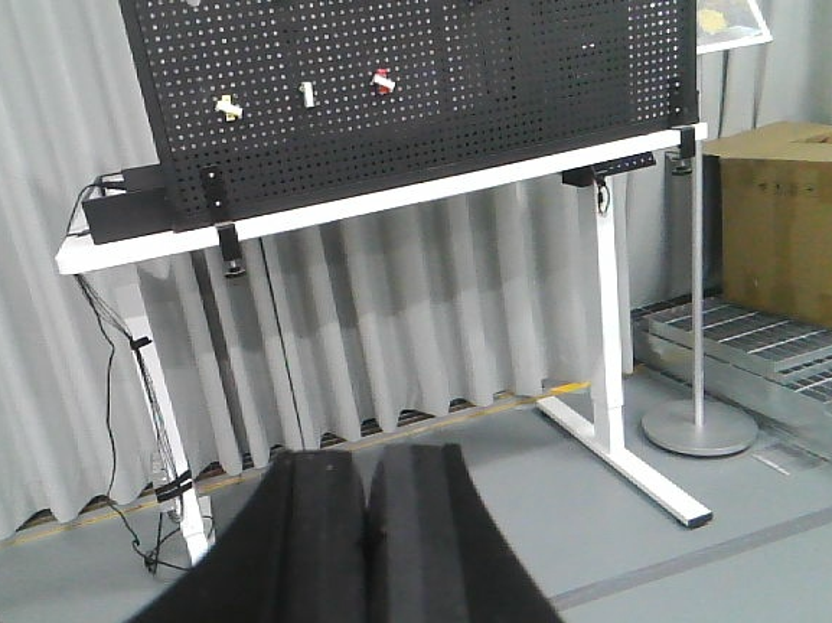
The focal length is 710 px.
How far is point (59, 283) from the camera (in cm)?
179.2
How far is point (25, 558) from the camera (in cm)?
183.8
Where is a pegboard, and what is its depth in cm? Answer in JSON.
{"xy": [514, 80], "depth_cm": 123.3}
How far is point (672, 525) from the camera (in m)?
1.582
